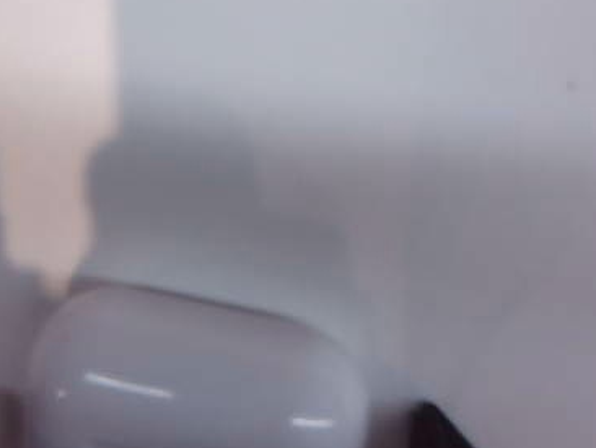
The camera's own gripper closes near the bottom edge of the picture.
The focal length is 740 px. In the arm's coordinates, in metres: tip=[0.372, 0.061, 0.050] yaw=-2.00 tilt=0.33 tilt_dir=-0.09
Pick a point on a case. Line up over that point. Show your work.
Case: at (197, 424)
Spot straight below the gripper: (194, 432)
Error right in the picture ≈ 0.003 m
Error up in the picture ≈ 0.006 m
Picture right, in the arm's axes = (cos(yaw), sin(yaw)) = (cos(-2.00), sin(-2.00)) = (-0.416, -0.909)
Picture up, in the arm's axes = (-sin(yaw), cos(yaw)) = (0.909, -0.416)
Move = error right × picture right + error up × picture up = 0.003 × (-0.416, -0.909) + 0.006 × (0.909, -0.416) = (0.004, -0.005) m
New position = tip + move = (0.372, 0.061) + (0.004, -0.005) = (0.376, 0.056) m
Length of the move = √(0.004² + (-0.005)²) = 0.006 m
Lined up before moving (within 0.02 m)? 0.006 < 0.02, so yes
